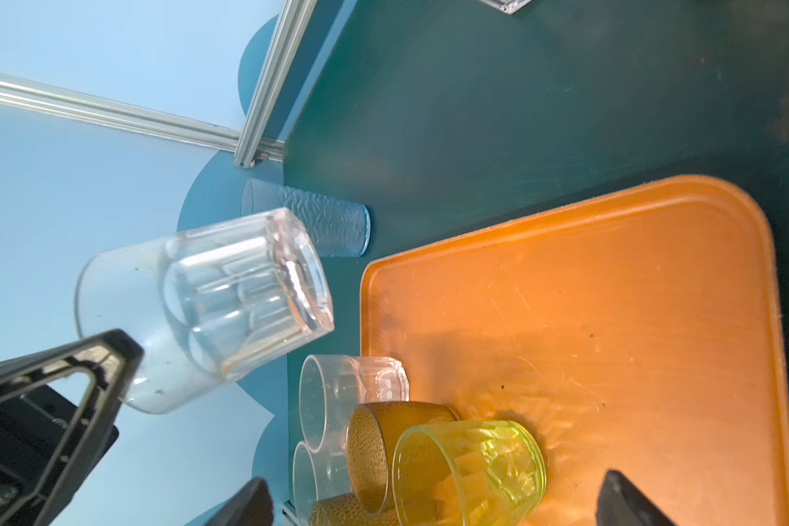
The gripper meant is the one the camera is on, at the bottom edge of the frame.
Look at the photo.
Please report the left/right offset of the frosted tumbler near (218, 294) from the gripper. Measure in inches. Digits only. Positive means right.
-3.7
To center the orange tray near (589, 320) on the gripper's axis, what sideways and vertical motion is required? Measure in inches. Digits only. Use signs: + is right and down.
[3.9, 1.2]
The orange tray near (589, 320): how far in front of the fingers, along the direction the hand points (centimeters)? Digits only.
12.5
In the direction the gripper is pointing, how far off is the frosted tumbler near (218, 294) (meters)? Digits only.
0.093
